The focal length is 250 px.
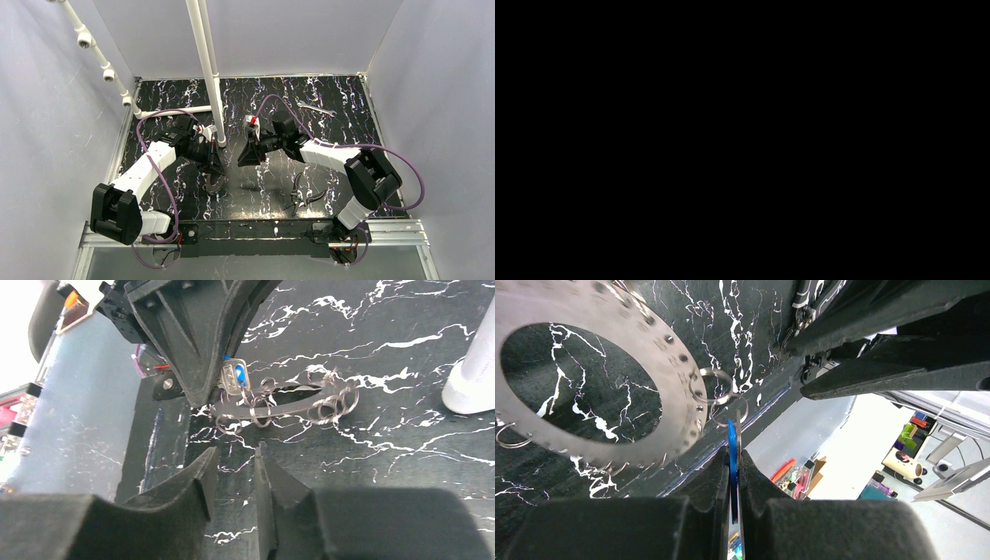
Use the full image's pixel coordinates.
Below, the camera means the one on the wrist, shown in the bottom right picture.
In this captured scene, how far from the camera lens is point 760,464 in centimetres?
56.1

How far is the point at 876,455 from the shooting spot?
104.01 inches

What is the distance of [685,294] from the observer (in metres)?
0.22

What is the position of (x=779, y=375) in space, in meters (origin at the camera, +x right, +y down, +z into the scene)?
(0.069, -0.077, 0.421)

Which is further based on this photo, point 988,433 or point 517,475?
point 988,433

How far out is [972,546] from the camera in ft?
7.60

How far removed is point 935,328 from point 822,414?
1.965 feet

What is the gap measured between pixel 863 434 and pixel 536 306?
3.02 meters

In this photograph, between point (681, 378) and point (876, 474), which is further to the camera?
point (876, 474)

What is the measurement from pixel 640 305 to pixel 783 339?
23.0cm

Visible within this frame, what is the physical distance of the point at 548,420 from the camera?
0.19 metres

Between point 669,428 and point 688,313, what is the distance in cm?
12.5

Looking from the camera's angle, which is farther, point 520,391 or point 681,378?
point 681,378

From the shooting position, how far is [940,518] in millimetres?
2457

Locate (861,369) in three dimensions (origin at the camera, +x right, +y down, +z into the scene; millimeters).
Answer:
(66, -29, 135)

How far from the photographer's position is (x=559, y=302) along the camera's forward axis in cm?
15.6

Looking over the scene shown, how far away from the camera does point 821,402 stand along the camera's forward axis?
2.144ft

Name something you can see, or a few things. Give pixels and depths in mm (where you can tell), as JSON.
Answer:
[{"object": "keyring", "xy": [730, 385]}, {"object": "key", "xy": [732, 449], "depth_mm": 110}]
